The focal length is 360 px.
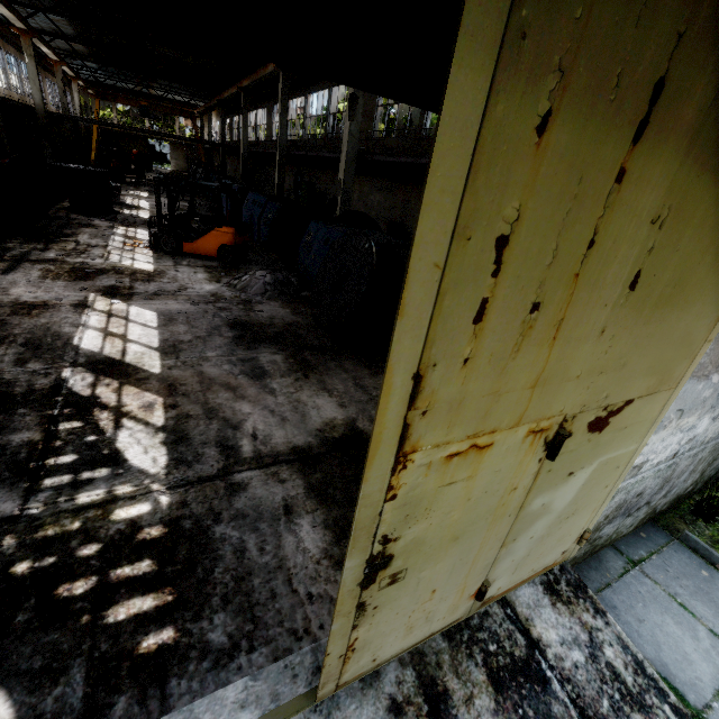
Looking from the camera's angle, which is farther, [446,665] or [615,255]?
[446,665]

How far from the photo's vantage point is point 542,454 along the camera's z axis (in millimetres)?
2180

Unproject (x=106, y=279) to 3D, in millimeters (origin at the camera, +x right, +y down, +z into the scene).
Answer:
(-6221, -1973, 8828)

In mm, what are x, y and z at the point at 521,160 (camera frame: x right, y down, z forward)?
(499, -613, 1104)

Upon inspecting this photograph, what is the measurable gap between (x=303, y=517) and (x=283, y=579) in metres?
0.64

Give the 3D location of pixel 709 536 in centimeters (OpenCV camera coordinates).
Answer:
(469, 237, 482)

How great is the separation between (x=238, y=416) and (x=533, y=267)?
438 cm

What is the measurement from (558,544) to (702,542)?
113 inches

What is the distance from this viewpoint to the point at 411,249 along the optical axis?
1.08 m

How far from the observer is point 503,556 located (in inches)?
107

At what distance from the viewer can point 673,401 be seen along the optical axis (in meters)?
2.87

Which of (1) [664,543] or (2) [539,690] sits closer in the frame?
(2) [539,690]

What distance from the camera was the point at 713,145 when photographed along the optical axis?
1.53m

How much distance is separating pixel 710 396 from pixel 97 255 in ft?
44.1

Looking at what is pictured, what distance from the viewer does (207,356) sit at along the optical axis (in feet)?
20.4

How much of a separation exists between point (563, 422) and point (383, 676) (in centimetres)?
221

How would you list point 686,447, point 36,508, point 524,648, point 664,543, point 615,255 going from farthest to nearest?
point 664,543, point 686,447, point 36,508, point 524,648, point 615,255

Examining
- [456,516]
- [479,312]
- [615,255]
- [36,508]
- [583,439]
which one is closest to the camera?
[479,312]

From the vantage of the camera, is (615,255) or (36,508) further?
(36,508)

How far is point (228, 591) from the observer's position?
2906mm

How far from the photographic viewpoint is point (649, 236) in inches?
63.9

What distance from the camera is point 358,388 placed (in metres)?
6.06

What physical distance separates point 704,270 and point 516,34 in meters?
1.95
